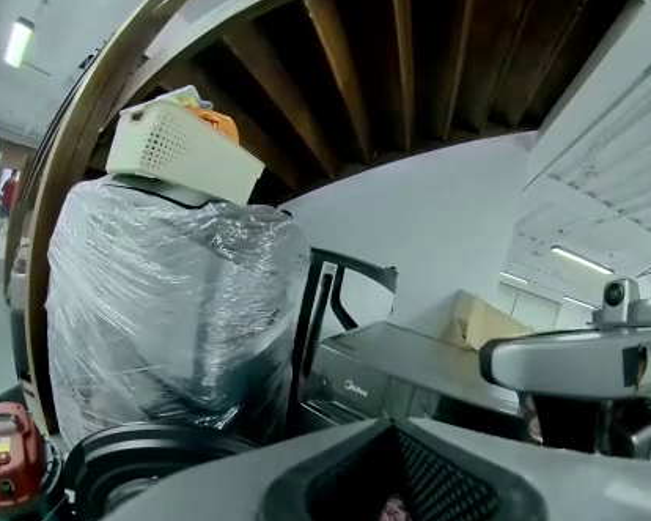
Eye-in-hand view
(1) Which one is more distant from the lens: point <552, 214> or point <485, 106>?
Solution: Point <552, 214>
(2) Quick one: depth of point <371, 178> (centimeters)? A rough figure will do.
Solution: ~158 centimeters
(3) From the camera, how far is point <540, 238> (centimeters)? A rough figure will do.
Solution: ~252 centimeters
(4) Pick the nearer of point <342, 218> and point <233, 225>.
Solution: Point <233, 225>
